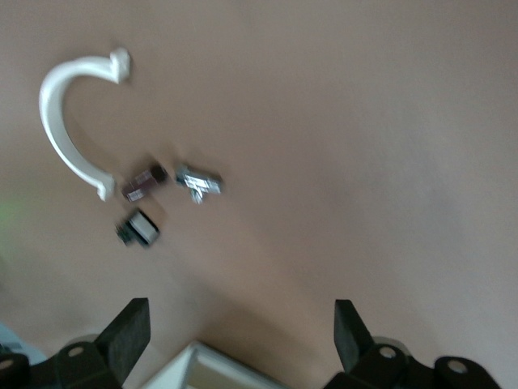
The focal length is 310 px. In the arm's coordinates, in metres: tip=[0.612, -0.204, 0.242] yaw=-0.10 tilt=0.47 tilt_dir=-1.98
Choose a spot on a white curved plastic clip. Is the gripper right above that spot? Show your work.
White curved plastic clip: pixel (112, 69)
Spot straight below the gripper: (282, 145)
Offset right in the image ~ -0.184 m
Offset up in the image ~ 0.088 m
Image right, in the arm's axes = (cos(yaw), sin(yaw)) = (cos(-0.10), sin(-0.10)) = (0.995, -0.100)
Image up, in the arm's axes = (-sin(yaw), cos(yaw)) = (0.100, 0.995)
Move = offset right * image right + offset up * image up = -0.184 * (0.995, -0.100) + 0.088 * (0.100, 0.995) = (-0.174, 0.106) m
Goal = tip + move = (0.612, -0.204) + (-0.174, 0.106) = (0.438, -0.098) m
Length of the move = sqrt((-0.174)**2 + 0.106**2) = 0.204 m
Lined up (within 0.02 m)? 0.204 >= 0.02, so no
